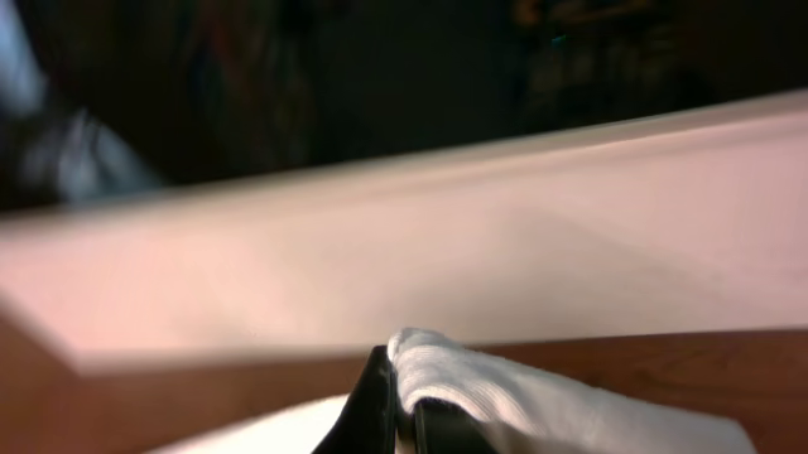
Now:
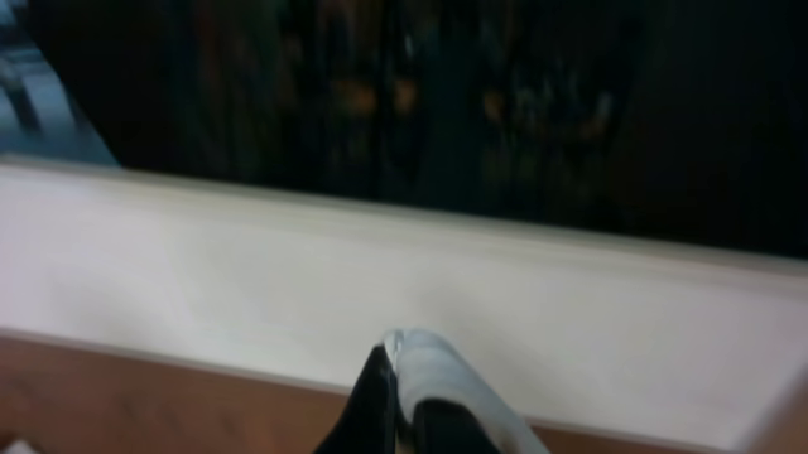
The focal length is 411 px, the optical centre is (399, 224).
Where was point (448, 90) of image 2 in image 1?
[466, 3]
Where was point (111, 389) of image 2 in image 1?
[234, 388]
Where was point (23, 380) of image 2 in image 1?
[164, 393]
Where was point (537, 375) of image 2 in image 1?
[646, 293]
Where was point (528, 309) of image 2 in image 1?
[620, 225]
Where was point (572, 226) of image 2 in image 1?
[653, 117]
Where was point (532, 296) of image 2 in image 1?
[621, 210]
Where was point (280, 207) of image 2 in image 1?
[327, 186]
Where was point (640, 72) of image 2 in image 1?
out of view
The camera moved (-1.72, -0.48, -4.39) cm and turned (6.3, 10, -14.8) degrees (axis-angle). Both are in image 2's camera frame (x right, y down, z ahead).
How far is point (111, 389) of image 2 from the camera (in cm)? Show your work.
In image 1: (234, 388)
Lens distortion: small
Corrected for the turn = (234, 388) rotated by (-6.3, -10, 14.8) degrees = (83, 397)
Shift in x = 83 - 111 = -28 px
Pixels from centre = 83 - 399 = -316 px
Depth = (focal length * move right - pixels from centre * move ahead) / shift = (411 * (-1.72) - (-316) * (-4.39)) / (-28) = (-706.92 - 1387.24) / (-28) = -2094.16 / (-28) = 74.8 cm
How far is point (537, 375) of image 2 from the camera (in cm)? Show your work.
In image 1: (646, 293)
Lens distortion: small
Corrected for the turn = (646, 293) rotated by (-6.3, -10, 14.8) degrees = (534, 382)
Shift in y = 382 - 375 = 7 px, too small to triangulate
Depth ~ 70.1 cm
